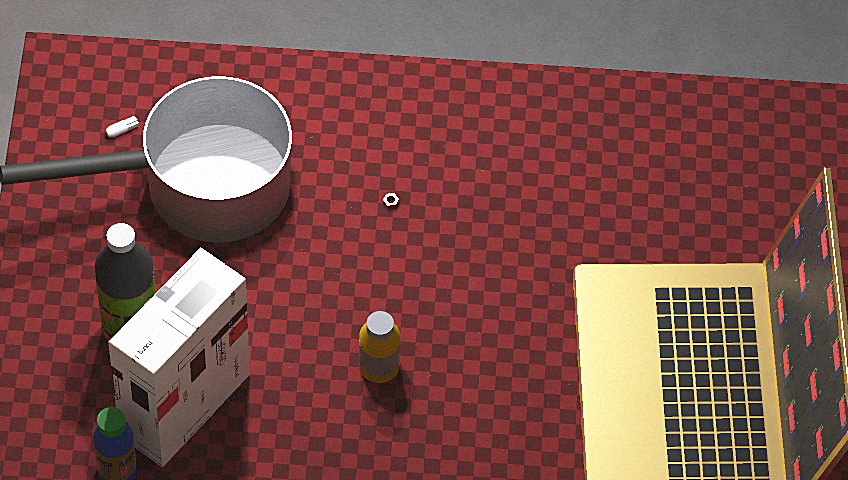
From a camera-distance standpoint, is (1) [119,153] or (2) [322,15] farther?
(2) [322,15]

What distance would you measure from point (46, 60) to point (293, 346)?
0.496m

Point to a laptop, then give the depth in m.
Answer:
(718, 361), 3.542 m

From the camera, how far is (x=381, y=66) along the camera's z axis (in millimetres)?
3764

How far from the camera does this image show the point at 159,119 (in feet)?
11.919

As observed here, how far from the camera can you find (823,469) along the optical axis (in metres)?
3.347

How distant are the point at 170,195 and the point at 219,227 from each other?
0.230ft

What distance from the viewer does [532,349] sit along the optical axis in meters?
3.559

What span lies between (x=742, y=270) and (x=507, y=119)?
1.122 ft

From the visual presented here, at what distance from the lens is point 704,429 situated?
137.60 inches

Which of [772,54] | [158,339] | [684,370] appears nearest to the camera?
[158,339]

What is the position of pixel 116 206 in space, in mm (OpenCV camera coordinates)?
(-357, -39, 3648)

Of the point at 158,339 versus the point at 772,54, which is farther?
the point at 772,54

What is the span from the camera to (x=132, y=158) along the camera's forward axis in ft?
11.707

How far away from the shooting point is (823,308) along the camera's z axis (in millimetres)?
3401

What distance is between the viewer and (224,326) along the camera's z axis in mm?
3383

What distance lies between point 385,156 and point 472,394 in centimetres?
33.5

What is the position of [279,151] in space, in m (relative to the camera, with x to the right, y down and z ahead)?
(-0.170, -0.104, 3.685)
